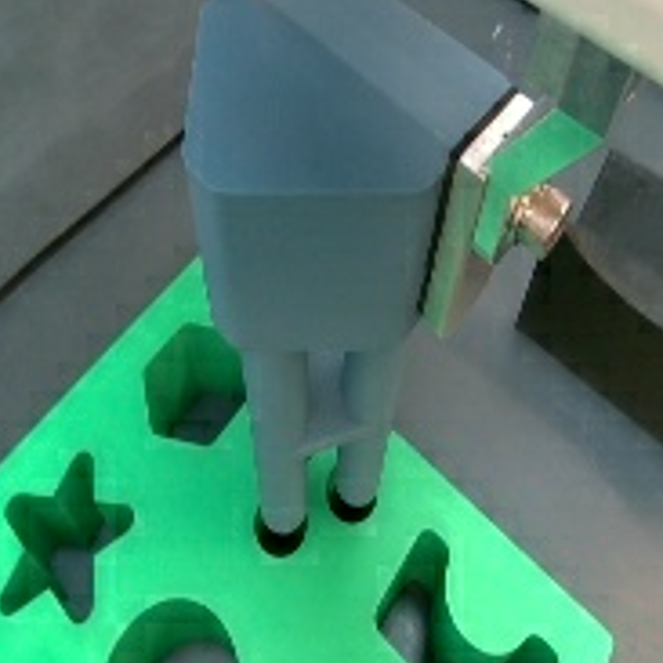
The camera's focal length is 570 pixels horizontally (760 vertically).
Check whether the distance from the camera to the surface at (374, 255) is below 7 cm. No
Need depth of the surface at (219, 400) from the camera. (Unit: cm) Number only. 32.0
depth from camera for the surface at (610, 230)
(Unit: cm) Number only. 36.5
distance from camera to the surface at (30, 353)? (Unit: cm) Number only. 33.6
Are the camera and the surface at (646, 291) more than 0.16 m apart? Yes
